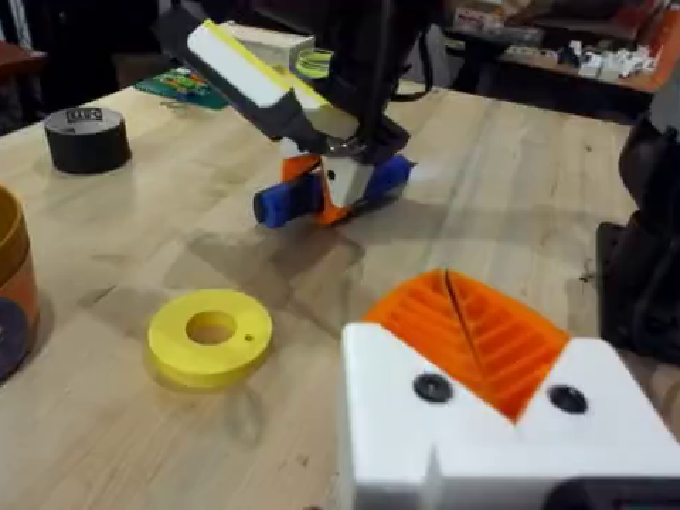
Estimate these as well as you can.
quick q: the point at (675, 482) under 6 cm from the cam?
No

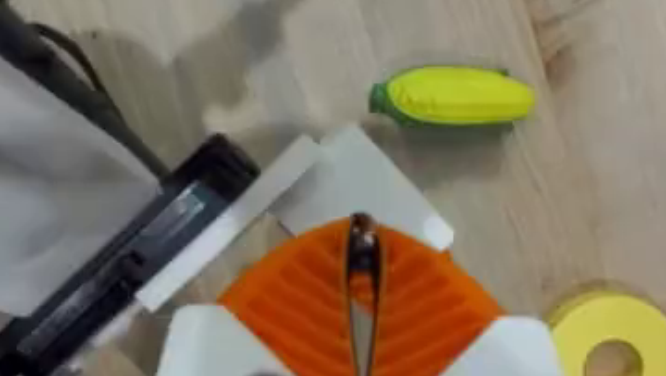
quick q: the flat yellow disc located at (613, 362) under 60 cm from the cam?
Yes

